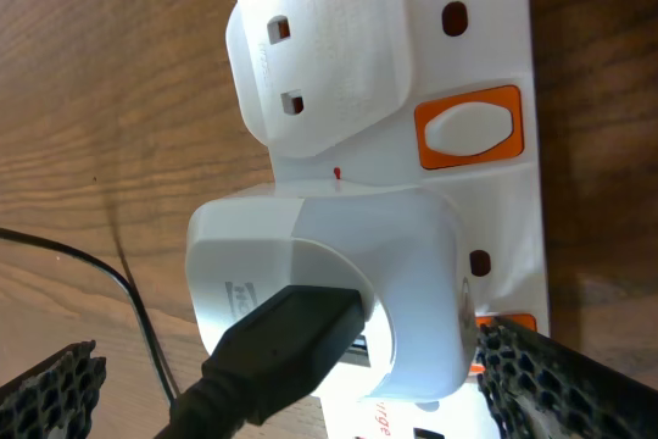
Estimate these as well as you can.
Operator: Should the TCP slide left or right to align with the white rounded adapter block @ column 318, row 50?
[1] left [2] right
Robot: 2
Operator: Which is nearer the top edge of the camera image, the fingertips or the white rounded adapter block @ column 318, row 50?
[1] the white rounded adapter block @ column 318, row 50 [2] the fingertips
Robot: 1
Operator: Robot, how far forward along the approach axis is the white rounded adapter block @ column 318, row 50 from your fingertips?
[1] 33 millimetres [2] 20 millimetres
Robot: 1
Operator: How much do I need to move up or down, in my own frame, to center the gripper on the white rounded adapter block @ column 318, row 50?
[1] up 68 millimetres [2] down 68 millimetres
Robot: 1
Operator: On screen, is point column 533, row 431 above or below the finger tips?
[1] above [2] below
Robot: 2
